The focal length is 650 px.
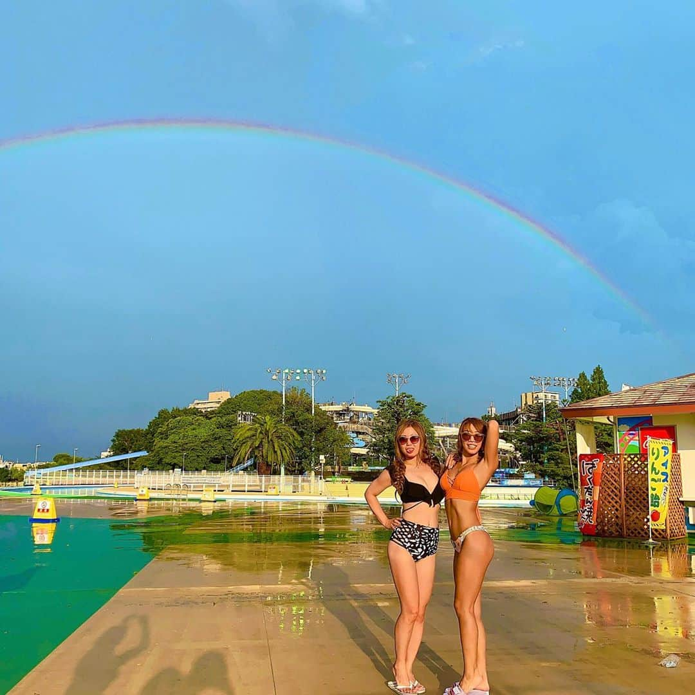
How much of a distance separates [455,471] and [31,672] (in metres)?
3.35

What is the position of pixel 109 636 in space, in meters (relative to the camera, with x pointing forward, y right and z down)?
(5.59, -2.05, 2.50)

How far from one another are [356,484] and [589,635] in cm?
4002

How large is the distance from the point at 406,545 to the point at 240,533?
1127cm

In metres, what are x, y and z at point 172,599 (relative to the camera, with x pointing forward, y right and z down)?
(7.25, -1.96, 2.82)

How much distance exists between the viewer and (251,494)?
37.4m

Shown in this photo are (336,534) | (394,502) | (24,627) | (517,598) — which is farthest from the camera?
(394,502)

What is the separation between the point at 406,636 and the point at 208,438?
67.7m

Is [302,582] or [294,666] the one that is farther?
[302,582]

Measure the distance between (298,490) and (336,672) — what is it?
1536 inches

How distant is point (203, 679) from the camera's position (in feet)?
14.7

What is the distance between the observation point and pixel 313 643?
17.7 ft

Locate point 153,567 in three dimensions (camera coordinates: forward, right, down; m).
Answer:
(9.68, -2.90, 3.29)

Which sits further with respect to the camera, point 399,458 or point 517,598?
point 517,598

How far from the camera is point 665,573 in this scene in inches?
367

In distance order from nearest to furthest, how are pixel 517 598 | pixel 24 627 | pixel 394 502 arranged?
pixel 24 627 < pixel 517 598 < pixel 394 502

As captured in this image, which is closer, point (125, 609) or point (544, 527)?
point (125, 609)

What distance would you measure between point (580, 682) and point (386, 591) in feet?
12.0

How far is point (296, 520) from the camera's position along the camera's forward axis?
18594 mm

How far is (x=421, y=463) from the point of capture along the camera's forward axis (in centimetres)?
443

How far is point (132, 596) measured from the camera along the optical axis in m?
7.42

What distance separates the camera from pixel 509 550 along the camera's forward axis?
12.0 metres

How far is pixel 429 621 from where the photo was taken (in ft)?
20.1
